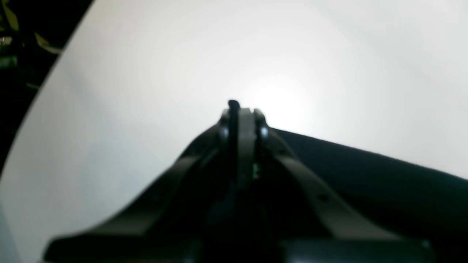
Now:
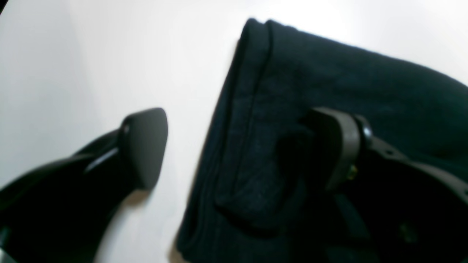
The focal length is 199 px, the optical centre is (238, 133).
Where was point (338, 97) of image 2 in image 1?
out of view
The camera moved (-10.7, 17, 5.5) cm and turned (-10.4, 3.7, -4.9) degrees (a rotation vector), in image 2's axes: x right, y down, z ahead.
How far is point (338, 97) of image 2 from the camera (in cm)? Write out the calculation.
In image 1: out of view, so can't triangulate
Depth ≈ 10.7 cm
